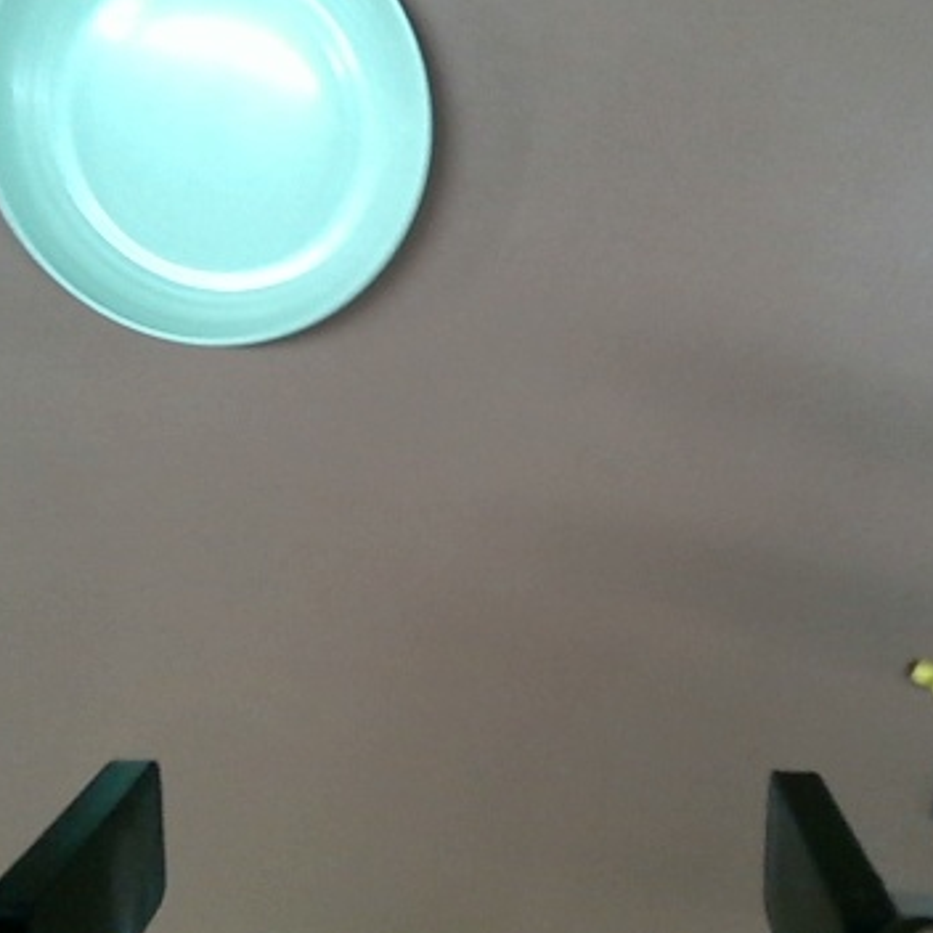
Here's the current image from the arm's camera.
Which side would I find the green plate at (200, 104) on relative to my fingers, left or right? left
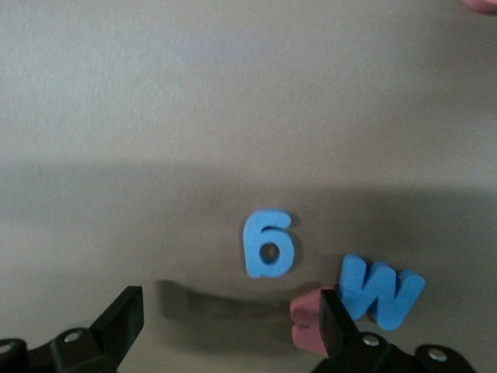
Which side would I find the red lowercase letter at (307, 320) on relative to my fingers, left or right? right
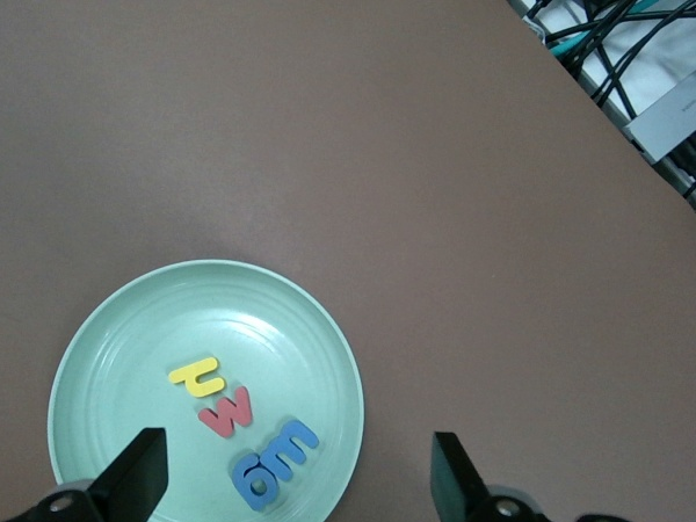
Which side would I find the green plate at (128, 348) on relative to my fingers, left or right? left
